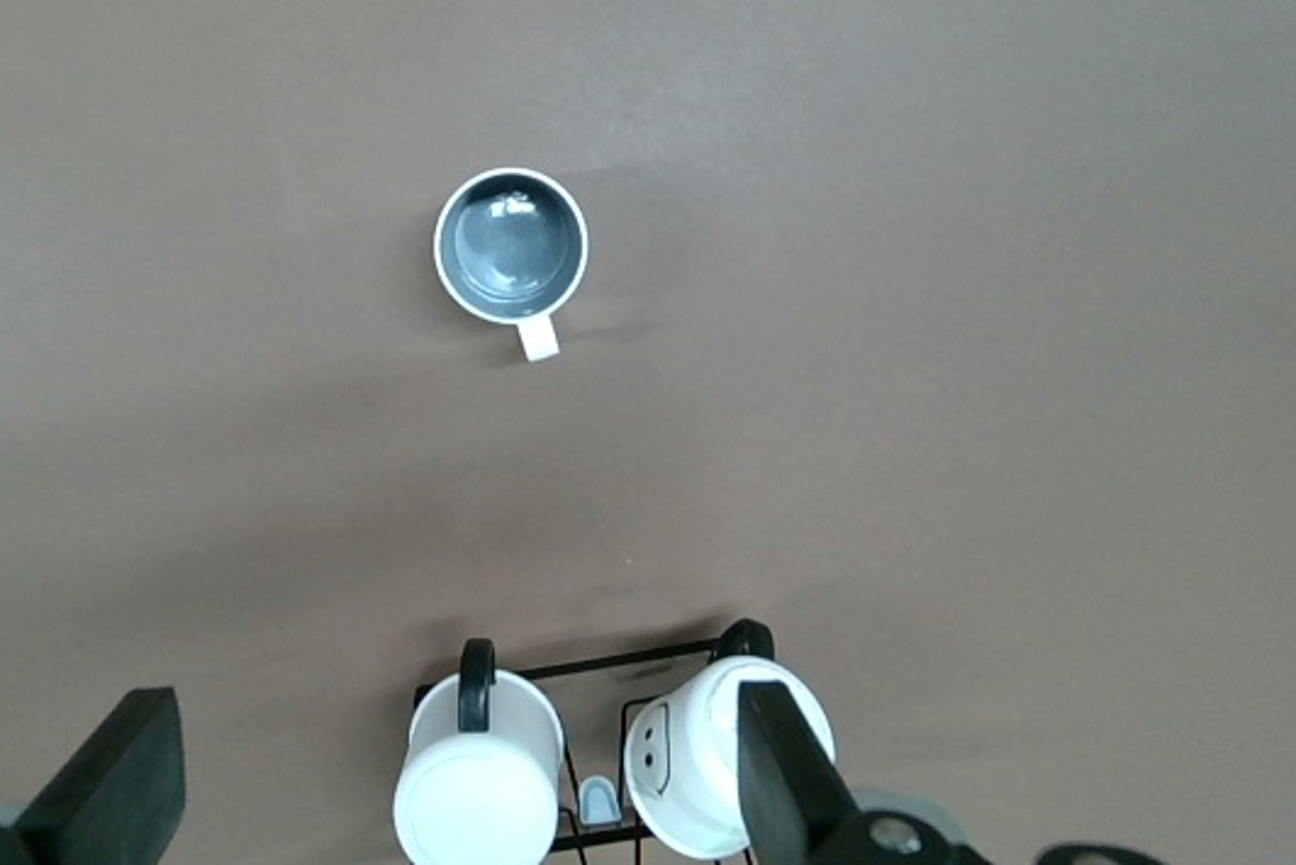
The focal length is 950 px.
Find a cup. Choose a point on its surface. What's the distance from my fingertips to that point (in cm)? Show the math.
Where the fingertips would meet: pixel (460, 700), depth ≈ 16.4 cm
Cup: pixel (476, 805), depth ≈ 49.8 cm
Ahead = object depth - fingertip depth = 49.8 - 16.4 = 33.4 cm
Right of the fingertips ≈ -1.4 cm
Down from the fingertips ≈ 17.8 cm
Distance = sqrt(ahead^2 + right^2 + down^2) = sqrt(33.4^2 + (-1.4)^2 + 17.8^2) = 37.9 cm
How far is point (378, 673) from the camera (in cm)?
64.2
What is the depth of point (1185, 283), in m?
0.595
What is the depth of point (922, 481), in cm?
61.7
